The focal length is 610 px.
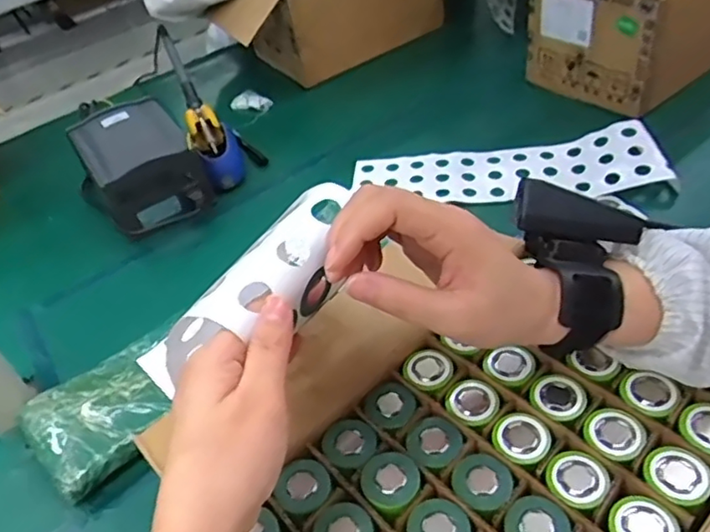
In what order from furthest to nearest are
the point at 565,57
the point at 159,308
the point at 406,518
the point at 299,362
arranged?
the point at 565,57 > the point at 159,308 > the point at 299,362 > the point at 406,518

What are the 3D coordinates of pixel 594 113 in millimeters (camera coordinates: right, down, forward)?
(357, -228, 914)

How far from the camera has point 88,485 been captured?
52.8 cm

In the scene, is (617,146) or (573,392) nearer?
(573,392)

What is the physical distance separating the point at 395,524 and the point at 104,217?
0.652 meters

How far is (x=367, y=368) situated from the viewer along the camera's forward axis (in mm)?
403

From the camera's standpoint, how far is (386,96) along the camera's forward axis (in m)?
1.136

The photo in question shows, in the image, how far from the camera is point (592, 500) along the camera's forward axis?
1.060 ft

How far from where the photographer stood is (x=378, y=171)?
0.838 m

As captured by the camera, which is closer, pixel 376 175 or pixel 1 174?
pixel 376 175

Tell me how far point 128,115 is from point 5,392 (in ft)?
1.412

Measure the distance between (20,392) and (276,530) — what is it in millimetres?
350

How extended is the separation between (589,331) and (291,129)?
0.860 m

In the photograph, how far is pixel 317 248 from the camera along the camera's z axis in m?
0.327

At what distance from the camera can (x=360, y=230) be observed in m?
0.297

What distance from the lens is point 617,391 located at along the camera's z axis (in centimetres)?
36.6

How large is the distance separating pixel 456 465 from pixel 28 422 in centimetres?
41.0

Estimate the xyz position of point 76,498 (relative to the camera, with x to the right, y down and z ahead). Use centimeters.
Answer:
(-23.8, 20.0, 52.4)

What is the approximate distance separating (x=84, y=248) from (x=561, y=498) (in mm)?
673

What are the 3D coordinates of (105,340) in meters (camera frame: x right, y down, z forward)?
(-0.297, 0.088, 0.727)

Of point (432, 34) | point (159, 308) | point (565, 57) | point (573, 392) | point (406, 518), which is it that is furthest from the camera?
point (432, 34)

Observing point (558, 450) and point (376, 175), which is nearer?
point (558, 450)

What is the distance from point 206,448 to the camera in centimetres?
26.1
